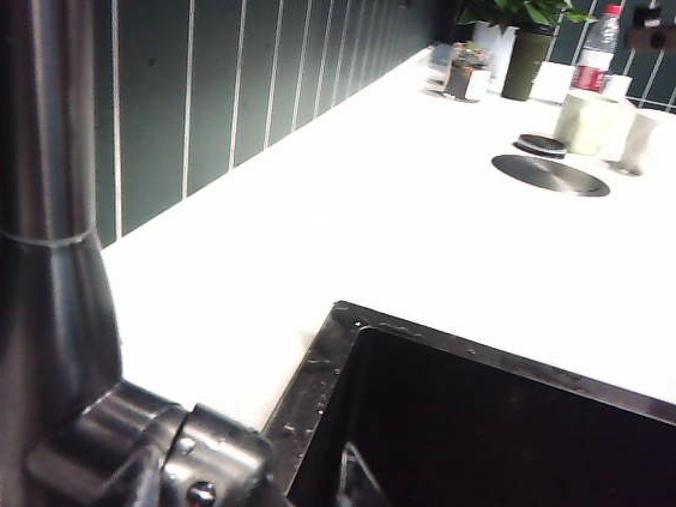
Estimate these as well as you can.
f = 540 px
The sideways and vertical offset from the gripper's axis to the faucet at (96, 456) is 5 centimeters left and 5 centimeters down.
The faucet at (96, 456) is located 9 centimeters from the end effector's fingertips.
